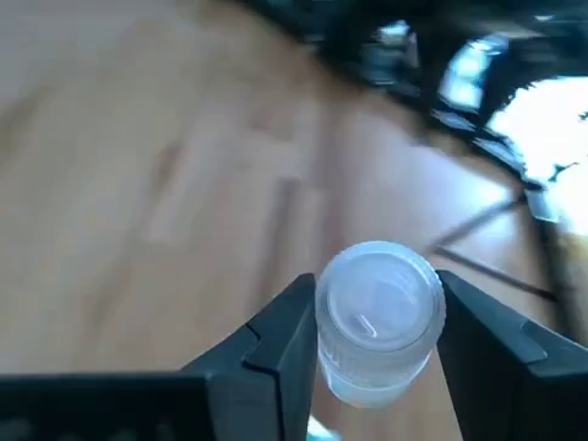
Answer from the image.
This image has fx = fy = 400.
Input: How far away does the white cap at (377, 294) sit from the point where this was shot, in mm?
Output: 94
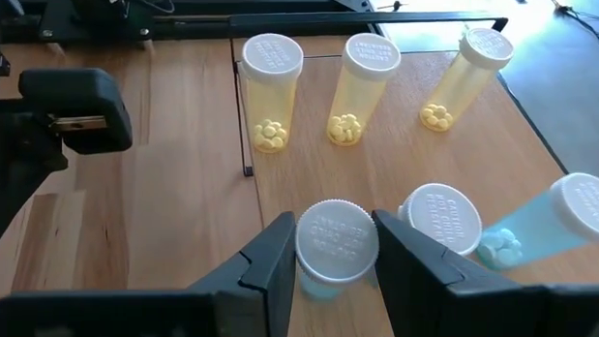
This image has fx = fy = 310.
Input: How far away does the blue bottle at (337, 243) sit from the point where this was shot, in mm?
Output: 95
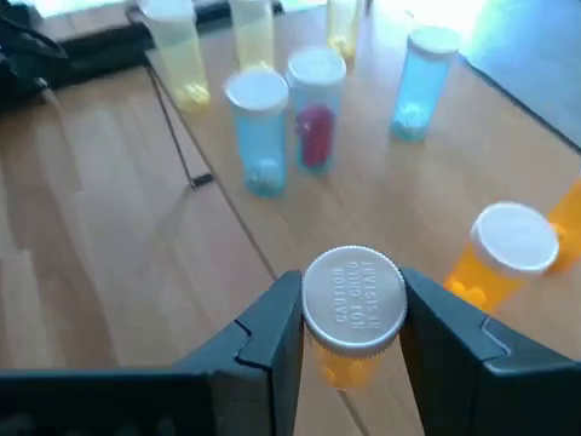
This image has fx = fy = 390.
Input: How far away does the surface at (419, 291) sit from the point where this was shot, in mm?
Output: 87
